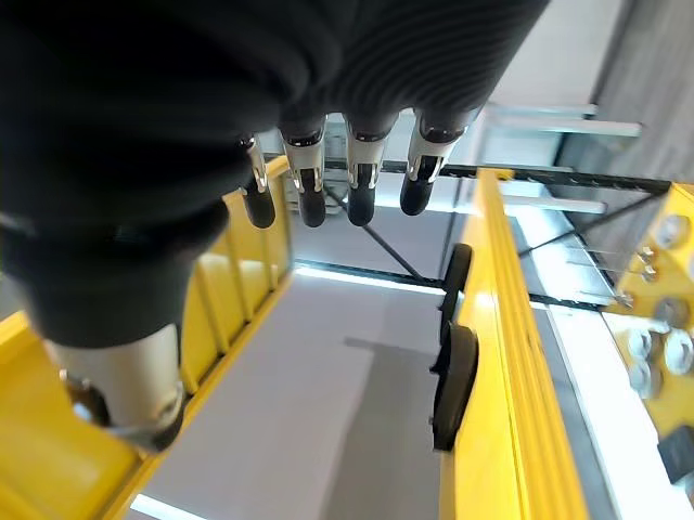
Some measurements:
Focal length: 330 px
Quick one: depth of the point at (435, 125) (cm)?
9.5
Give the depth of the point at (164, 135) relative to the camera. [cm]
4.8
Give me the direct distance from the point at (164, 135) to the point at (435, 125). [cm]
7.4
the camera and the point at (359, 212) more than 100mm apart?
yes
